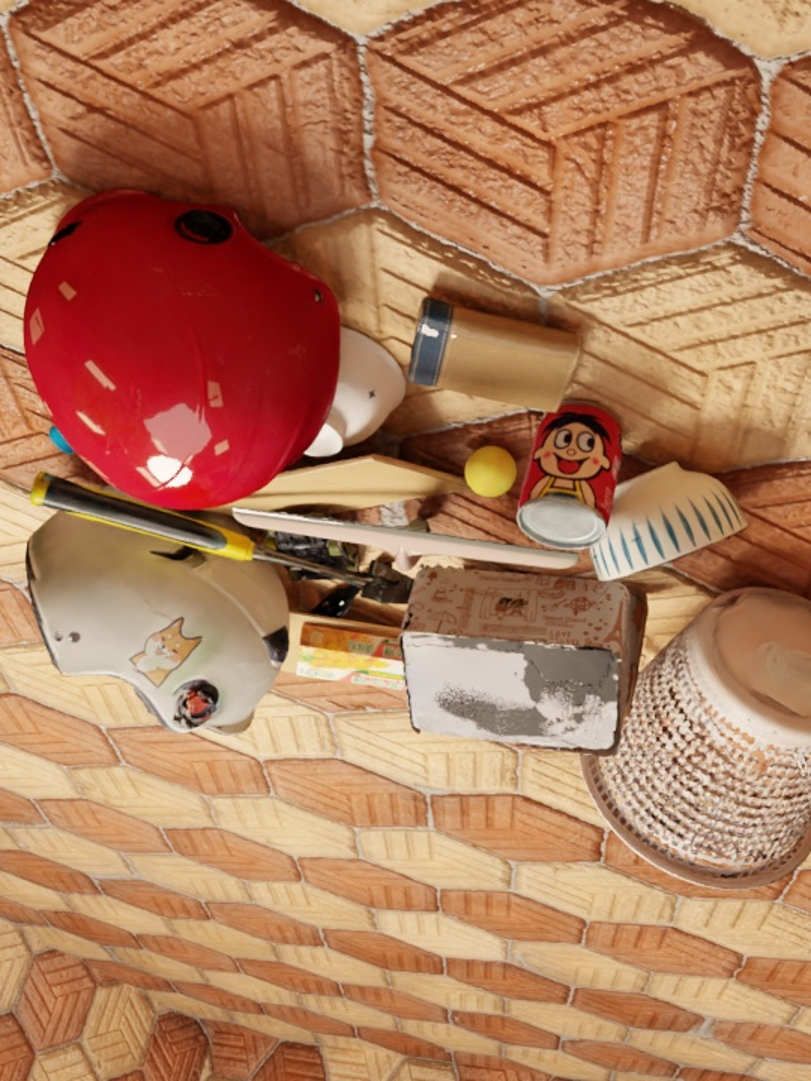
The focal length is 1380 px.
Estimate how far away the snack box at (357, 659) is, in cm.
138.8
